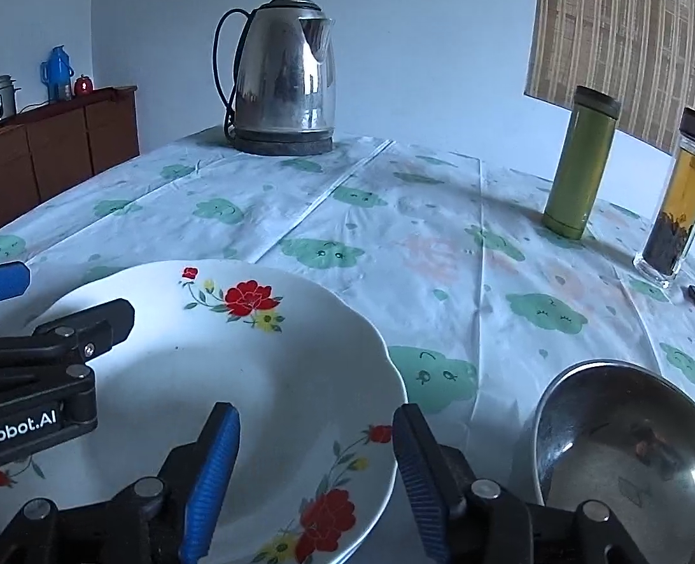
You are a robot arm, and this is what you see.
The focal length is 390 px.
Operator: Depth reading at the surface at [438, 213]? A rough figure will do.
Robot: The camera is 414 mm from the surface at [438, 213].
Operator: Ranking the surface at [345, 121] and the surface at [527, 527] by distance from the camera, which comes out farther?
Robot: It would be the surface at [345, 121].
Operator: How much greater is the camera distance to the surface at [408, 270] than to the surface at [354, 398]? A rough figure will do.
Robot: 155 mm.
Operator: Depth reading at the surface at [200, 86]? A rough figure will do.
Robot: The camera is 1853 mm from the surface at [200, 86].
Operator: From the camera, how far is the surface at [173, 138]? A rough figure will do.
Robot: Maybe 2066 mm.
